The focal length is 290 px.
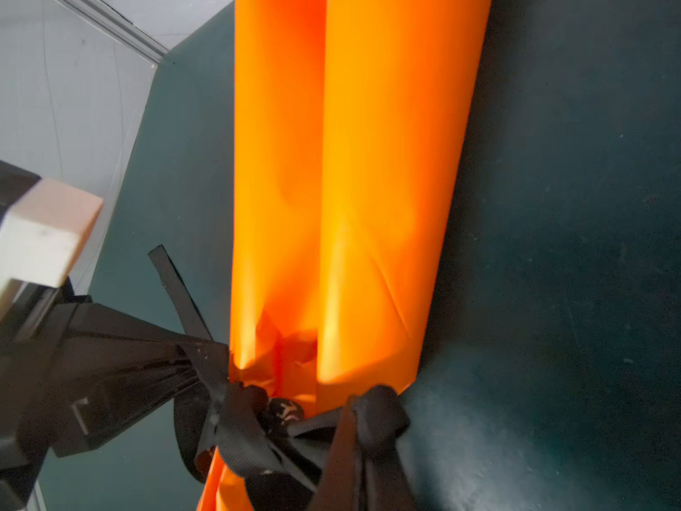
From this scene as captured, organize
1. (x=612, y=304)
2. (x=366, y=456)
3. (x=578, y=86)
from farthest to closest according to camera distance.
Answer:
1. (x=578, y=86)
2. (x=612, y=304)
3. (x=366, y=456)

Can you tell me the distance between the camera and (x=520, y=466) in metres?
0.12

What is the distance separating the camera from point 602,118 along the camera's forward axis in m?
0.13

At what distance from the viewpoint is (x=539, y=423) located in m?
0.12

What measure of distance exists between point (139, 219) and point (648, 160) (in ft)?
1.89

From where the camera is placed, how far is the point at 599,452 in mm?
105

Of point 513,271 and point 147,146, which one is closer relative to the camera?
point 513,271

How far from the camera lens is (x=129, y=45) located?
579 mm

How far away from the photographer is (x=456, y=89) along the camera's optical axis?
0.390 ft

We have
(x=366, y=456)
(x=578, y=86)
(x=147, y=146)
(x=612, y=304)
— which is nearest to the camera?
(x=366, y=456)

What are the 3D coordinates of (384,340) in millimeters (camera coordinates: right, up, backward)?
(20, -35, -126)

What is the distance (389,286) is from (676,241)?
0.11 metres

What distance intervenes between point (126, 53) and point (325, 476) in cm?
79.0

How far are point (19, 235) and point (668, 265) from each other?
0.828 feet

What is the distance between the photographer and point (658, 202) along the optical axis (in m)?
0.11

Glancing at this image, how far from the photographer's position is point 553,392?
117 millimetres

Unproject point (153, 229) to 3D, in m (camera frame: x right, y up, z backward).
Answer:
(-0.266, 0.035, -0.426)

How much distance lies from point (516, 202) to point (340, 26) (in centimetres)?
11.2

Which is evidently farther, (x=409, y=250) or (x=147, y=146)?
(x=147, y=146)

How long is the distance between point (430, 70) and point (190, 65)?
550 mm

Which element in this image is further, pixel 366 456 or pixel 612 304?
pixel 612 304

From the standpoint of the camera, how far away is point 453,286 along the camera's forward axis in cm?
15.2

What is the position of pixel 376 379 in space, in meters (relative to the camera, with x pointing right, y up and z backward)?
(0.017, -0.052, -0.129)
